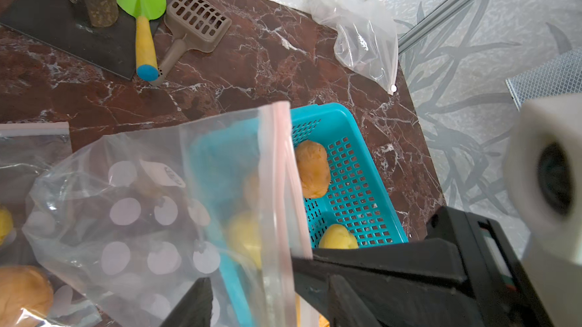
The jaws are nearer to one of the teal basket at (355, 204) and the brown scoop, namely the teal basket.
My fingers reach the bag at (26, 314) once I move 197 millimetres left, 95 millimetres down and 45 millimetres forward.
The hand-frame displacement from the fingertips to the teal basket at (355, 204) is 142 millimetres right, 133 millimetres down and 234 millimetres forward.
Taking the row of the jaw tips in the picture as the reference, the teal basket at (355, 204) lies above it.
